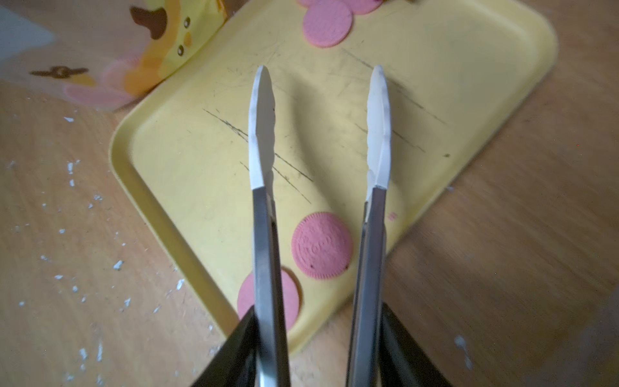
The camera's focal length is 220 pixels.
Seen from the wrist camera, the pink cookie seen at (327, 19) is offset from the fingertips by 1 cm right.
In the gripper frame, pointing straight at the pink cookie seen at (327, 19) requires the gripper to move up.
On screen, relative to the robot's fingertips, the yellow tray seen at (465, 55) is higher.
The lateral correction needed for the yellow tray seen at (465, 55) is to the right.
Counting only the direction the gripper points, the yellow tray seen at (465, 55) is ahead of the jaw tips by 13 cm.
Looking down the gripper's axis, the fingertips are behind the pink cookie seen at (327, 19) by 17 cm.
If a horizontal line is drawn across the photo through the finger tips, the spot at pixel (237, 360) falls below it.
